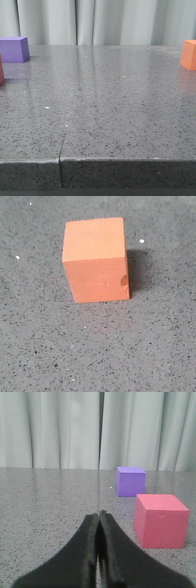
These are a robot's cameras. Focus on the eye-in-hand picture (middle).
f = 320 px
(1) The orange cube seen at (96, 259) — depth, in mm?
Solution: 300 millimeters.
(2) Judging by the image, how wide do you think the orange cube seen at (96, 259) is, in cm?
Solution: 6.0 centimeters.
